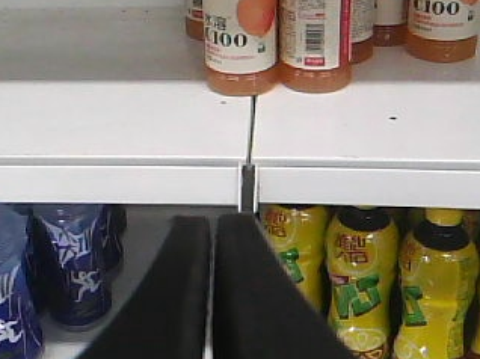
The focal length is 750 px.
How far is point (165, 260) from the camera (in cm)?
9.9
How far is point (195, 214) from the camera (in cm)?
91.8
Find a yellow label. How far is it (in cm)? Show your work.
Position in the image: (436, 279)
Edges: (404, 301), (467, 309)
Span in the image = sqrt((467 - 404)**2 + (309 - 301)**2) = 64 px
Real span ~ 5.3 cm
Distance = focal length * real span / span in the image = 750 * 5.3 / 64 = 62.1 cm
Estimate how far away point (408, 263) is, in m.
0.66
